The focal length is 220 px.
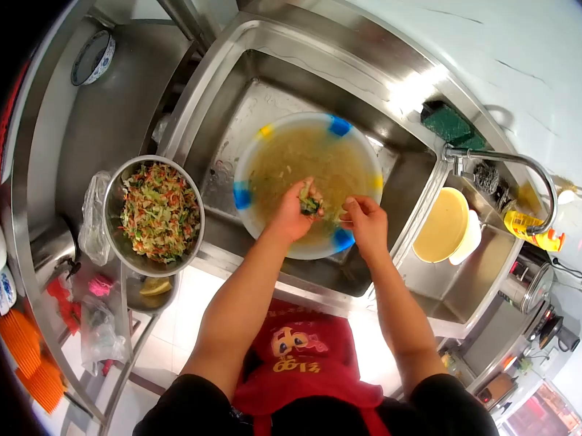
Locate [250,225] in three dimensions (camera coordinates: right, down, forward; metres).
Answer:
(-0.100, 0.017, 0.545)

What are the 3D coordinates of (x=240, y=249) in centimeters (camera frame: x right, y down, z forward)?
(-12.5, 7.6, 53.7)

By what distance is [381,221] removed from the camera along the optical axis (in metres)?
0.383

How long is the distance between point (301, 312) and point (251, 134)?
520mm

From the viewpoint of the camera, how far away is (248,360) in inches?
16.80

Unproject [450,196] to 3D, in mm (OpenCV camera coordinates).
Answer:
(480, -73, 553)

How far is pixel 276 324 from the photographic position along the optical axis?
0.532m

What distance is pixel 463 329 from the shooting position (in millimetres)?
576

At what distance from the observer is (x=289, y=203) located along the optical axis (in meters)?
0.399

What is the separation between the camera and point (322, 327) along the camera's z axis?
0.527 metres

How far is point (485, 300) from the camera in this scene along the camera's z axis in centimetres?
57.2

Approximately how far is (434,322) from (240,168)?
75.0 cm

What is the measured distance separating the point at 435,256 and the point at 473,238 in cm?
18.8

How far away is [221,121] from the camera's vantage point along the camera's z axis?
0.539 meters

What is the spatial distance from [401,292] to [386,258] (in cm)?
6.7

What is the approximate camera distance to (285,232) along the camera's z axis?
395 mm
